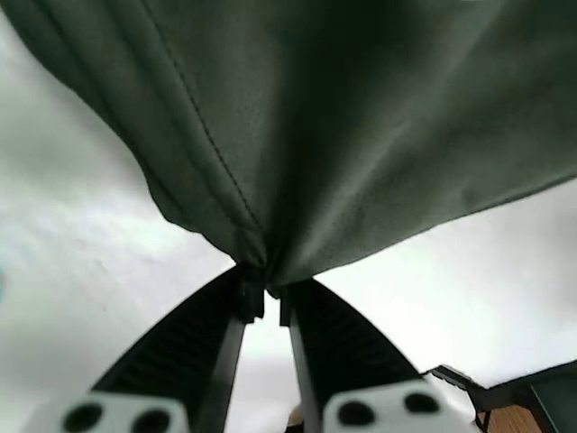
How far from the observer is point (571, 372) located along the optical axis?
0.903 feet

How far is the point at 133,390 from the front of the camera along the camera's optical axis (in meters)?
0.080

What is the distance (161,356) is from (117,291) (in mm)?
101

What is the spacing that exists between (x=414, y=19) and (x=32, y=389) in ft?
0.830

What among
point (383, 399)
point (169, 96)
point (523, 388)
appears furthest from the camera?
point (523, 388)

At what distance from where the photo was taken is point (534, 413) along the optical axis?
283 mm

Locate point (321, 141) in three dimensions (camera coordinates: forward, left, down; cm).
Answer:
(13.6, -1.1, -2.5)

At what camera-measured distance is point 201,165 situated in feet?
0.441

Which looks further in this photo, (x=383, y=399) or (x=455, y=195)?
(x=455, y=195)

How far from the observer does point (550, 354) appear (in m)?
0.255

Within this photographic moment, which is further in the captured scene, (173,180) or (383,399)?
(173,180)

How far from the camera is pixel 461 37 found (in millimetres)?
129

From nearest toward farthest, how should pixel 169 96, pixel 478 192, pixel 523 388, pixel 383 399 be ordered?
pixel 383 399
pixel 169 96
pixel 478 192
pixel 523 388

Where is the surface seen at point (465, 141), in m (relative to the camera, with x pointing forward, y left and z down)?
(0.147, -0.064, -0.027)

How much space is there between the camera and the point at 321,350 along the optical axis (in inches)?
3.67

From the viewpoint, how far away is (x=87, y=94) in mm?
122

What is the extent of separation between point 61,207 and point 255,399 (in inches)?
6.62

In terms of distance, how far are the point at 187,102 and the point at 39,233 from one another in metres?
0.082

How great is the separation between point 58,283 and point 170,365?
0.112 metres

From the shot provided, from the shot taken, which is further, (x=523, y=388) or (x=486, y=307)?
(x=523, y=388)

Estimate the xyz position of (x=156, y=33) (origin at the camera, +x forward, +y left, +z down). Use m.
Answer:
(0.114, 0.037, -0.051)

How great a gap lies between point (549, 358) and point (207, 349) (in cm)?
25.5

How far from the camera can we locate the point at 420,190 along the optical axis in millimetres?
152
